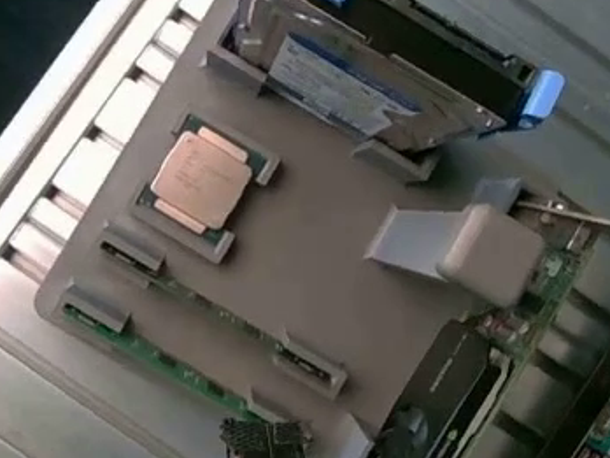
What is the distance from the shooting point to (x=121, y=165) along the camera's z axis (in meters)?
0.363

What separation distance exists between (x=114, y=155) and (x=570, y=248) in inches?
9.14

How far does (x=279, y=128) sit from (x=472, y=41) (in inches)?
6.16

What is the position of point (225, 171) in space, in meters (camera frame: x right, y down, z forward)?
(-0.042, -0.030, 0.355)

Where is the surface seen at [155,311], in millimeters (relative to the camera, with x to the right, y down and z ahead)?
(-80, 44, 367)

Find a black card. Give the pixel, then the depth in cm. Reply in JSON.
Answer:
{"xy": [442, 390], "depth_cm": 33.0}

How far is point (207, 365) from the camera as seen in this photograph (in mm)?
372

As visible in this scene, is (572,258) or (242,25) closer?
(242,25)

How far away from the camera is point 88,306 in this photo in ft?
1.121

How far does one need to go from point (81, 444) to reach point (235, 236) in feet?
0.463

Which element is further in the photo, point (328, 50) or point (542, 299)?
point (542, 299)

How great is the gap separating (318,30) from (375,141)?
0.110m

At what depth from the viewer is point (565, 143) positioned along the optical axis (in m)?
0.407

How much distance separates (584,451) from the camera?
0.386 m

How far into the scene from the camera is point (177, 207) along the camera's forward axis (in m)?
0.354

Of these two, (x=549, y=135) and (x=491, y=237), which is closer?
(x=491, y=237)

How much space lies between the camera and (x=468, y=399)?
313 mm

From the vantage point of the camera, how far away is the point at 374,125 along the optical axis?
12.65 inches
